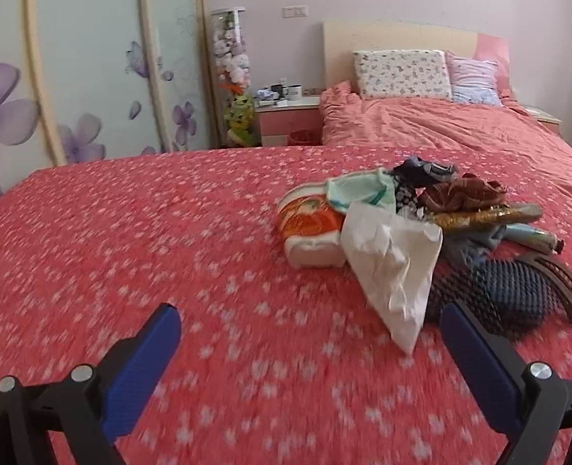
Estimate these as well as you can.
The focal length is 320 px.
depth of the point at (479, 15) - 157 centimeters
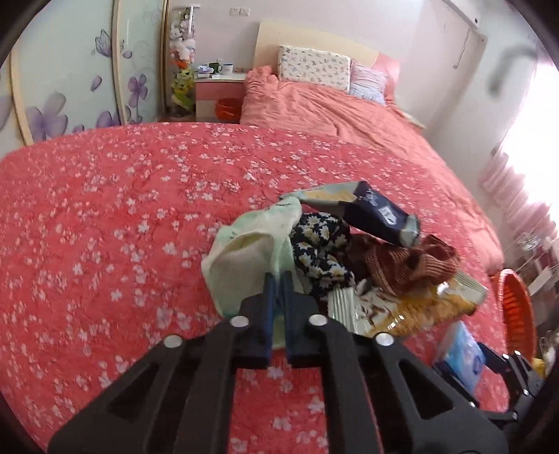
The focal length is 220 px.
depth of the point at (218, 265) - 12 centimeters
